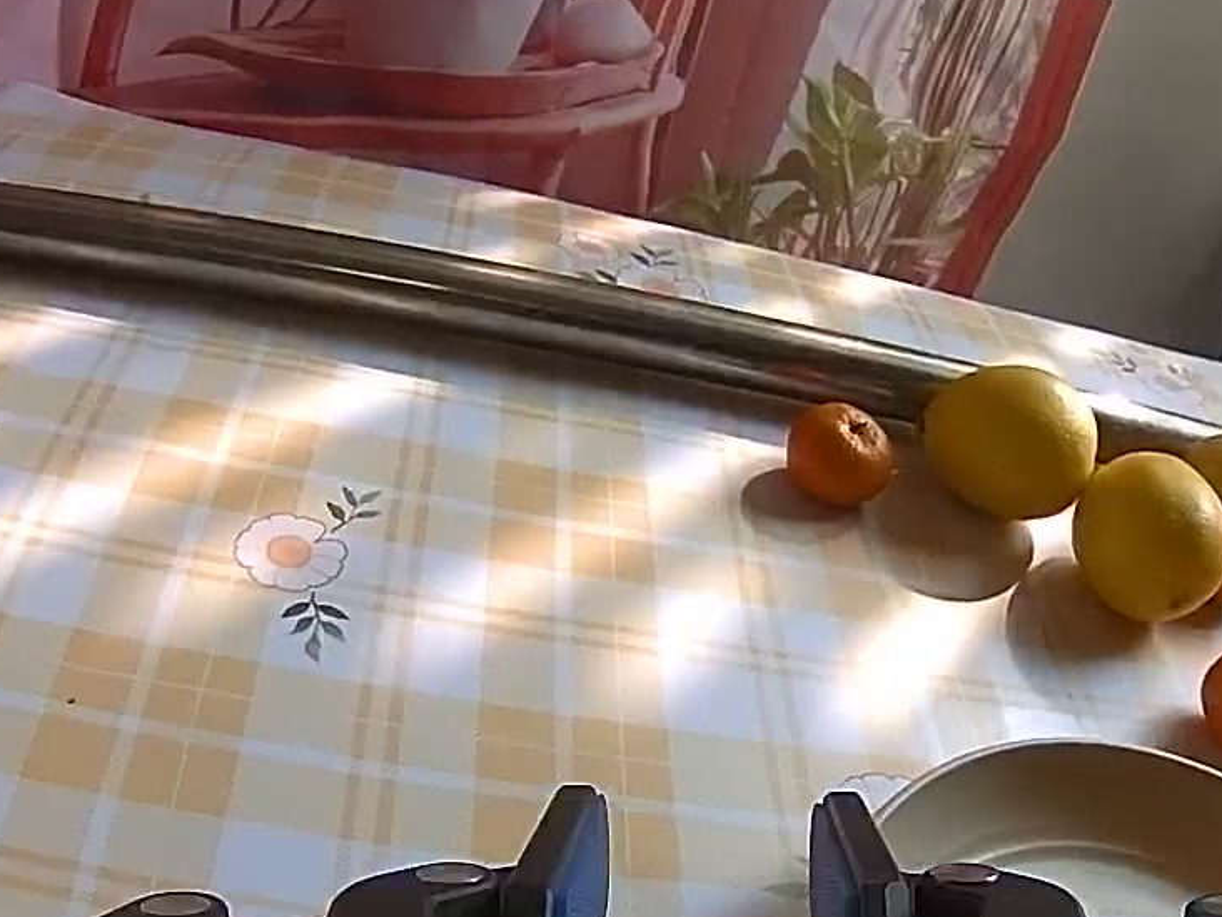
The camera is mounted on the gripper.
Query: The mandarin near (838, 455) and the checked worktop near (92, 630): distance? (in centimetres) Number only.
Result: 23.4
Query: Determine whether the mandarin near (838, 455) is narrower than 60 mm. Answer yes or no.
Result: yes
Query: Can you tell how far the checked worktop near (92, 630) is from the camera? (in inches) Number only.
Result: 11.1
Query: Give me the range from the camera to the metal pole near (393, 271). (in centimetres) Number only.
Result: 41.1
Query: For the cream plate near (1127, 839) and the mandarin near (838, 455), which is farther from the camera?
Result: mandarin
